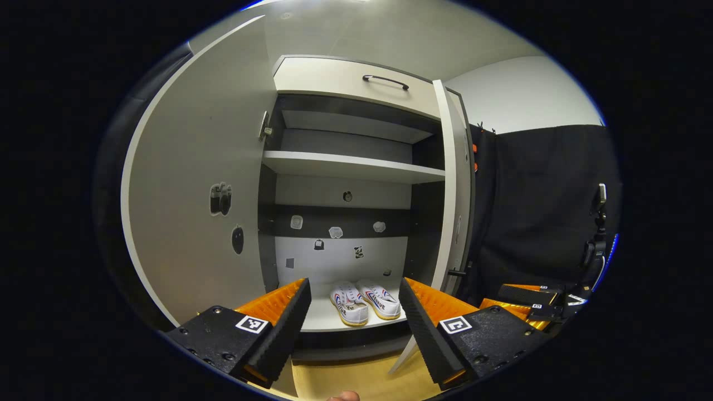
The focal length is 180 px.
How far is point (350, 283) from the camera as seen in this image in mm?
540

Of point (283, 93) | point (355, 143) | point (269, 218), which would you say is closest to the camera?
point (283, 93)

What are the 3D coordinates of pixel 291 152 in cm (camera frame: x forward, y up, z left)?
(31.7, 11.2, 12.8)

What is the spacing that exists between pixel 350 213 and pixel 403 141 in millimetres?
372

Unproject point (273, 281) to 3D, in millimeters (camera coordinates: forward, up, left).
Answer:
(438, -262, 246)

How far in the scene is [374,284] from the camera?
0.542m

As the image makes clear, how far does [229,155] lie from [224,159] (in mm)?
13

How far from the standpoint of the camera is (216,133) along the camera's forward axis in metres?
0.119

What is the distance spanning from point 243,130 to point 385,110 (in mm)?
336

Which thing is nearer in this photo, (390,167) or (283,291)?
(283,291)

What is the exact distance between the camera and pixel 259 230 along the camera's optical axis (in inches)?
13.48

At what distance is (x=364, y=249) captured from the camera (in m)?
0.628

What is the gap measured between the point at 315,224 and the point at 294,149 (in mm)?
301

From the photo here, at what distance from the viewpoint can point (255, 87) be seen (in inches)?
6.75

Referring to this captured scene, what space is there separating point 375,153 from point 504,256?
0.951 meters

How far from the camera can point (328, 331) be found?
1.092 ft

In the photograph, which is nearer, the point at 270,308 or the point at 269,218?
the point at 270,308

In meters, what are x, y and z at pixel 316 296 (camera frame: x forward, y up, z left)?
(0.495, -0.341, 0.131)

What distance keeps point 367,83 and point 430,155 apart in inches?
13.87

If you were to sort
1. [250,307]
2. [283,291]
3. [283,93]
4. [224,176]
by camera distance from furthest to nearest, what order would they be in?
[283,93], [224,176], [283,291], [250,307]

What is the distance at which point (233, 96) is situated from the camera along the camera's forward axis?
0.126m

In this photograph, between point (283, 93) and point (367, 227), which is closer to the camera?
point (283, 93)

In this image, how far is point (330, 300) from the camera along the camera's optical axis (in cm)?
48.0
